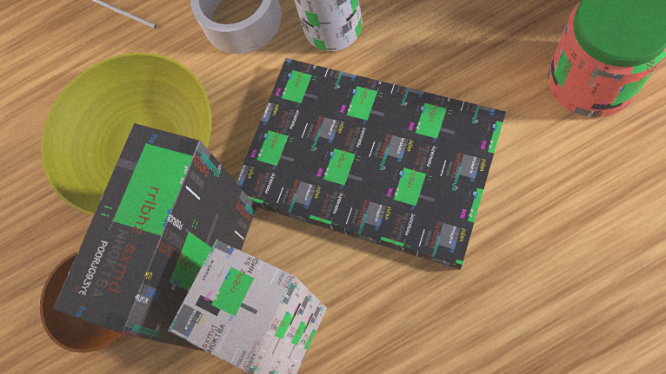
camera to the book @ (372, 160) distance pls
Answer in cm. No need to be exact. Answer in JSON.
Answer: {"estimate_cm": 64}
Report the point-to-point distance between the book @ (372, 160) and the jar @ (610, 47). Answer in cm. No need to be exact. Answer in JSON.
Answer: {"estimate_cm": 24}
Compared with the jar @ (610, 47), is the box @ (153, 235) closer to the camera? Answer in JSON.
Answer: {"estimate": true}
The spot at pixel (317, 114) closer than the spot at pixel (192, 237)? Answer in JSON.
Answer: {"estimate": false}
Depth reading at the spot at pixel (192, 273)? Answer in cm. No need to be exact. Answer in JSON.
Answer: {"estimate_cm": 54}
